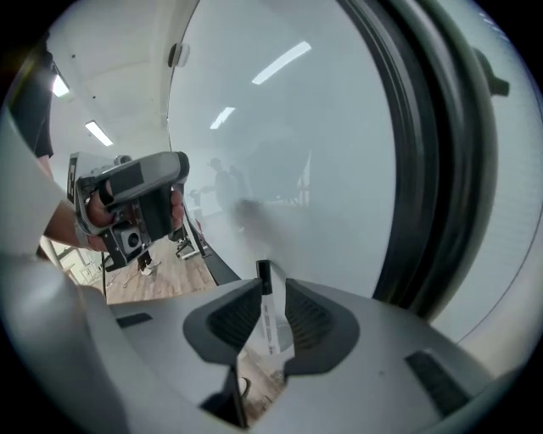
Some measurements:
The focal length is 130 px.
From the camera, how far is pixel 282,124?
Its depth is about 9.0 cm.
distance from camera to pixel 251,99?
Looks like 10.1 cm.
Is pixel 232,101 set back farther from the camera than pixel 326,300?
yes
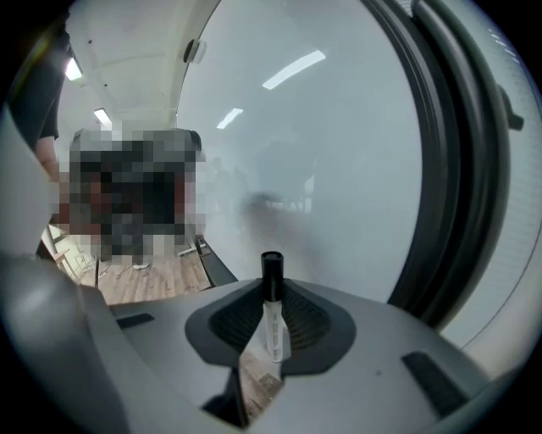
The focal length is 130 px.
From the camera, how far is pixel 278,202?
Its depth is about 13.4 cm.
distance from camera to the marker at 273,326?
Looks like 10.4 cm.
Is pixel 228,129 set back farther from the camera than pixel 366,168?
yes
